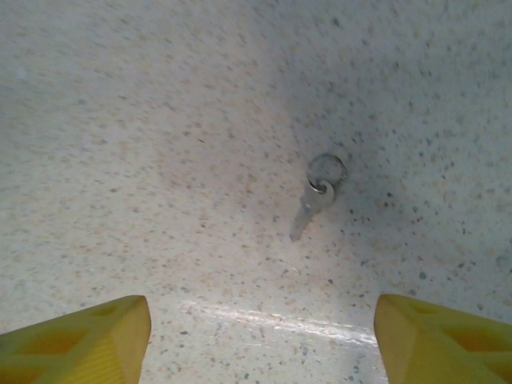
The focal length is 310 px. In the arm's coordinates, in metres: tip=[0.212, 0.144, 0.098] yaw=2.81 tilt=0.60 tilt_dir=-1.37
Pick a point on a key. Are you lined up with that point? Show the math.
Key: at (318, 196)
Going straight down, the gripper lands at: (313, 262)
Offset right in the picture ≈ 0.004 m
Offset up in the picture ≈ 0.037 m
Picture right, in the arm's axes = (cos(yaw), sin(yaw)) = (cos(2.81), sin(2.81)) = (-0.946, 0.326)
Picture up, in the arm's axes = (-sin(yaw), cos(yaw)) = (-0.326, -0.946)
Move = offset right · picture right + offset up · picture up = 0.004 · (-0.946, 0.326) + 0.037 · (-0.326, -0.946) = (-0.016, -0.034) m
New position = tip + move = (0.212, 0.144) + (-0.016, -0.034) = (0.196, 0.110) m
Distance to move = √((-0.016)² + (-0.034)²) = 0.038 m
Lined up (within 0.02 m)? 0.038 ≥ 0.02, so no
